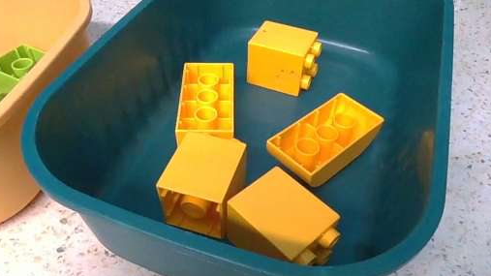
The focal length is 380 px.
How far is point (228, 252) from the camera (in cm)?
11.5
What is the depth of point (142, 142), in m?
0.228
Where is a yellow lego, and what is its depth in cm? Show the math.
Position in the image: (282, 50)
Edges: (275, 90), (290, 27)
Size in pixels = √((290 − 275)² + (90 − 27)²) = 65 px
Real size ≈ 4.2 cm
Distance from the camera = focal length × real size ÷ size in pixels = 380 × 4.2 ÷ 65 = 24.6 cm
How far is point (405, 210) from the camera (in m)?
0.152
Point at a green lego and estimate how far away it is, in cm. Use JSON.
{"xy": [7, 70], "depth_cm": 24.5}
